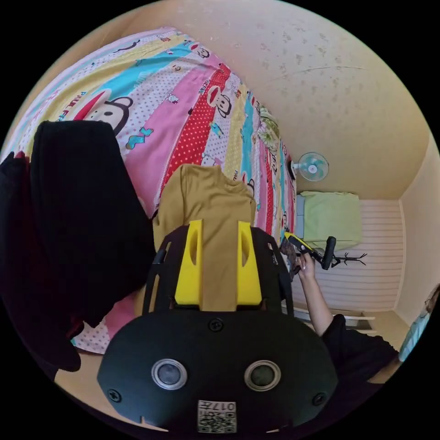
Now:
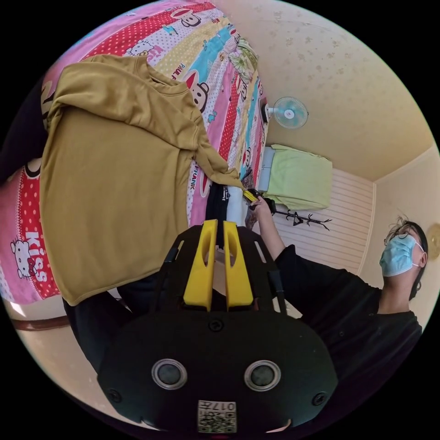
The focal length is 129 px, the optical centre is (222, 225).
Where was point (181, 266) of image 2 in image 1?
on the gripper
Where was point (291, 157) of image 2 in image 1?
[320, 201]
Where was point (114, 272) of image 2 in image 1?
hidden
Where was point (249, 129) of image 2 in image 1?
[283, 195]
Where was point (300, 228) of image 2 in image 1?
[339, 268]
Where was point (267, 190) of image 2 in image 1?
[303, 237]
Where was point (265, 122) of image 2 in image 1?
[293, 179]
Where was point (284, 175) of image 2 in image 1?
[317, 220]
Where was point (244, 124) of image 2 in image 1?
[278, 195]
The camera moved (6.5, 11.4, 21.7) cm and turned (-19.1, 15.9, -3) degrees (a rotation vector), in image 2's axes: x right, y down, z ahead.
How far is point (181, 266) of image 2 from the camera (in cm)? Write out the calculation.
In image 1: it moves with the camera, so can't triangulate
Depth ≈ 7.9 cm
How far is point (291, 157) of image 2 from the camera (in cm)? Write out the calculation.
In image 1: (320, 201)
Lens distortion: too large to triangulate
Depth ≈ 161.6 cm
